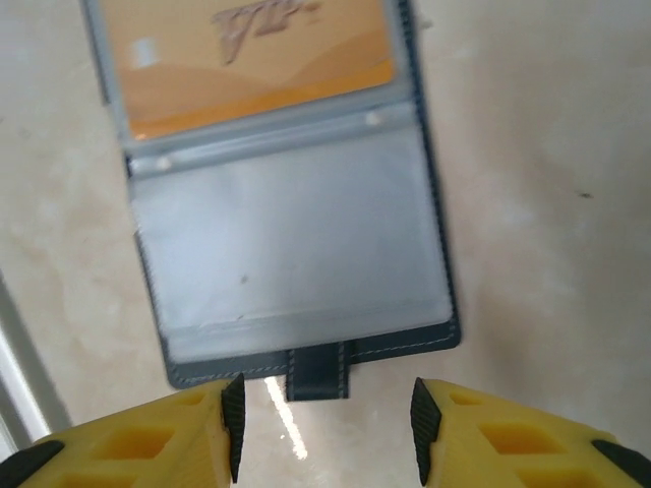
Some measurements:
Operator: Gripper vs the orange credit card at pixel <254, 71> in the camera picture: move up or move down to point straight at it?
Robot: up
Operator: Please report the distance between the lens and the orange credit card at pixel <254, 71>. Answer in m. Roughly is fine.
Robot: 0.13
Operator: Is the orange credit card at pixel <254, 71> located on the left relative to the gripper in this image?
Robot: Yep.
